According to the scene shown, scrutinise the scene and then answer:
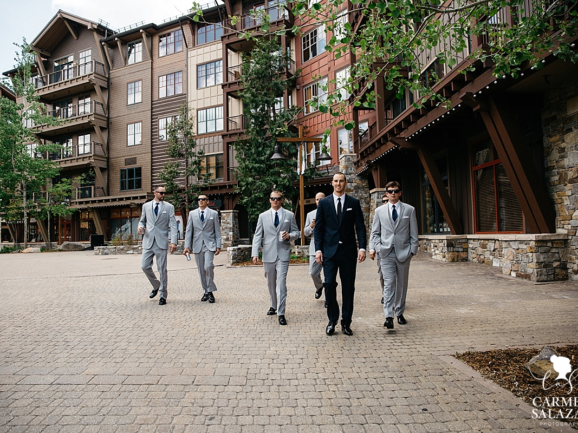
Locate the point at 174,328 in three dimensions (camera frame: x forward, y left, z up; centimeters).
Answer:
(560, 157, -153)

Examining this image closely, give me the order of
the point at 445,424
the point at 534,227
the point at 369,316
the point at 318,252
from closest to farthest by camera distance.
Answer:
the point at 445,424, the point at 318,252, the point at 369,316, the point at 534,227

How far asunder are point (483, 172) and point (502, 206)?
58.8 inches

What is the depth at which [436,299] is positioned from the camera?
24.5 ft

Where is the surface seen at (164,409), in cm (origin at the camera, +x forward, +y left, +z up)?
(307, 94, -145)

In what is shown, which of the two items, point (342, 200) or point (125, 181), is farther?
point (125, 181)

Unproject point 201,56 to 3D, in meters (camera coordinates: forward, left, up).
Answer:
(31.03, 6.62, 12.18)

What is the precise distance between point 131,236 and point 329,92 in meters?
23.7

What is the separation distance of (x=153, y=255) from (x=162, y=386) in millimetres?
4649

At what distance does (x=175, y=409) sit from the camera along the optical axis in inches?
121

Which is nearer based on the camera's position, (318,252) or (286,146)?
(318,252)

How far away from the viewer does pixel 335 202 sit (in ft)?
17.6

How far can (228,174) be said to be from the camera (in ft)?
90.5

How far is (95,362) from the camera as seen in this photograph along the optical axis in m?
4.13

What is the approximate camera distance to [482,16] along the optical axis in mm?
7305

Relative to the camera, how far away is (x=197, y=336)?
5140mm

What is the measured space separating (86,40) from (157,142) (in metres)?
12.3

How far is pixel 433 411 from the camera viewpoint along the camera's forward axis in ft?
10.0

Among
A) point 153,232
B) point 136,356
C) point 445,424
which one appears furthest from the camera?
point 153,232

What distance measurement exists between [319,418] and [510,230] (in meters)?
10.6

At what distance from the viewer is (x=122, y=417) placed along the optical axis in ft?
9.58

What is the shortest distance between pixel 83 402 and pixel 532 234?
9763 mm

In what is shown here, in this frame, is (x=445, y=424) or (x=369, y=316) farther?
(x=369, y=316)
